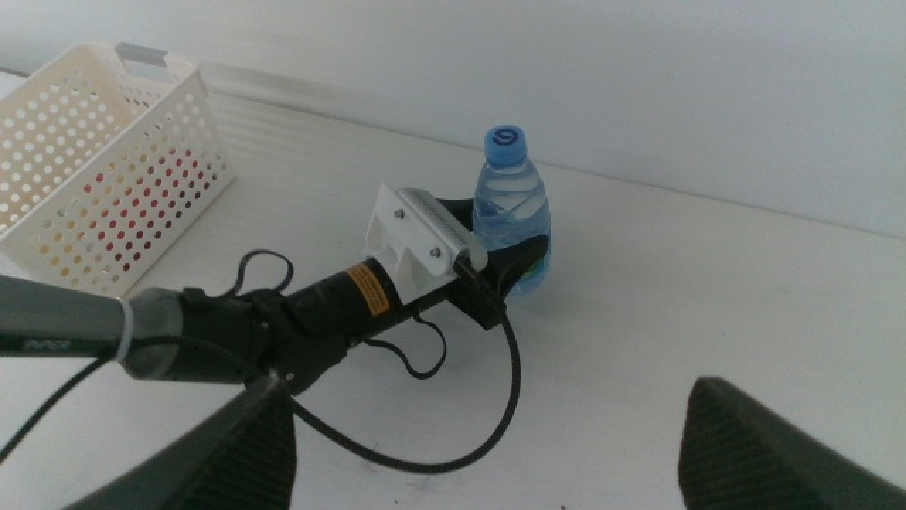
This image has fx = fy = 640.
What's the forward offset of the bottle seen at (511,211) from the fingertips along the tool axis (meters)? Roughly 0.372 m.
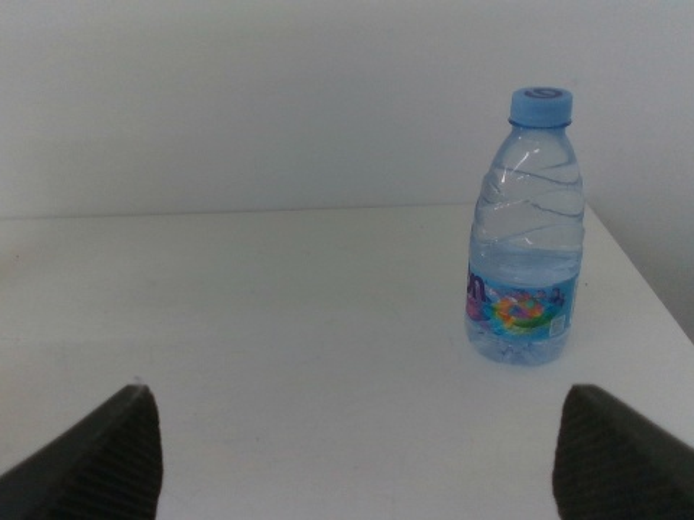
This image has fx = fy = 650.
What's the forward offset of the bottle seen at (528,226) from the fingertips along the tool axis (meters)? Roughly 0.246 m.
